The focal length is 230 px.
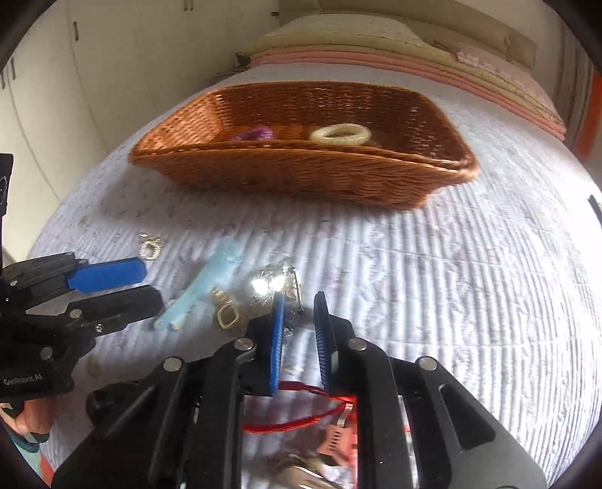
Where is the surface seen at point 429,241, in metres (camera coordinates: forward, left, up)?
(0.153, -0.095, 0.003)

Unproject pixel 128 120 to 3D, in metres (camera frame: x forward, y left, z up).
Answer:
(0.845, 0.912, 0.665)

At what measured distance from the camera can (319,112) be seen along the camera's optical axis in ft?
0.811

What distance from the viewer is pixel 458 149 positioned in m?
0.127

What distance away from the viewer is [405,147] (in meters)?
0.218

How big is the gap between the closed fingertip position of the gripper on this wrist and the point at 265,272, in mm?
33

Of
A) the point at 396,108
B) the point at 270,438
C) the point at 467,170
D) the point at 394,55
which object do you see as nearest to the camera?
the point at 270,438

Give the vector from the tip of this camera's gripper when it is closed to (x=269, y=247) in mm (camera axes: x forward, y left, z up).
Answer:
(28, 22, 35)

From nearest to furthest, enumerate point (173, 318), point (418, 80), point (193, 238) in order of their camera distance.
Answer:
point (173, 318)
point (193, 238)
point (418, 80)

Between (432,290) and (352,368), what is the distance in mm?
89

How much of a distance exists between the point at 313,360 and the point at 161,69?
1.583 m

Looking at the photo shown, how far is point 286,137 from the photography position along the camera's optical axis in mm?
237

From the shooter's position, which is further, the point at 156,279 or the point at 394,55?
the point at 394,55

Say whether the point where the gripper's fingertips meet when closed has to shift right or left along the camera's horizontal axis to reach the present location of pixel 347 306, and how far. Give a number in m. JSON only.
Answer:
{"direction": "right", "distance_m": 0.026}

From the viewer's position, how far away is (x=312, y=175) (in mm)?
147

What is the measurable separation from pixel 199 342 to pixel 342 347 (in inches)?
3.39

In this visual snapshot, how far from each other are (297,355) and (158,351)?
0.284ft

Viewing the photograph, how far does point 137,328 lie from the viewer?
12.1 centimetres

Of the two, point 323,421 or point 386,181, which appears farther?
point 386,181

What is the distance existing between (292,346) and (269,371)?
1.91 inches

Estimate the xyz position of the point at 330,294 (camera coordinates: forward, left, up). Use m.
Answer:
(0.133, -0.017, -0.029)

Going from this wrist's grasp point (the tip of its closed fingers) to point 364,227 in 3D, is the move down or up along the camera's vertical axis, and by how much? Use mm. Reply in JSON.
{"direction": "up", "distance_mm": 50}

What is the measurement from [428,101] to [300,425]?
0.956 feet

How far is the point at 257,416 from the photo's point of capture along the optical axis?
92mm

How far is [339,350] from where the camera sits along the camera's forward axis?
7.6cm

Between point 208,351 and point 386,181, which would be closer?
point 208,351

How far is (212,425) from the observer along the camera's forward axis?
0.138ft
